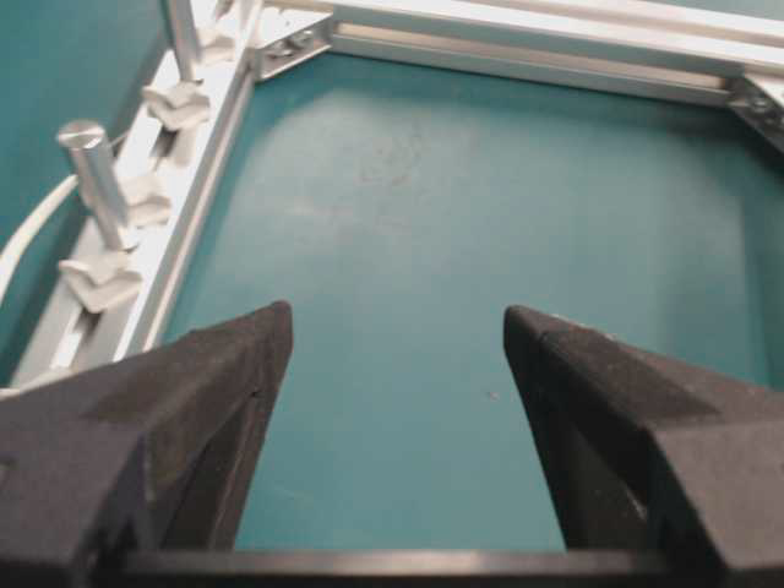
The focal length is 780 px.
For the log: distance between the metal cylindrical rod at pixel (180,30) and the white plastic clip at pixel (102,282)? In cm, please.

9.8

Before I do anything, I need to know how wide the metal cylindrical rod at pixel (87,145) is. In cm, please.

1.1

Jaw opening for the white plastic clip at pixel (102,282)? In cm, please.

1.9

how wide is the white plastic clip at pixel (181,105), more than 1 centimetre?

yes

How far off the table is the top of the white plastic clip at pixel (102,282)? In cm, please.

3.7

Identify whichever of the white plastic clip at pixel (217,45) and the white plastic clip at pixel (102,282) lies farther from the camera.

white plastic clip at pixel (217,45)

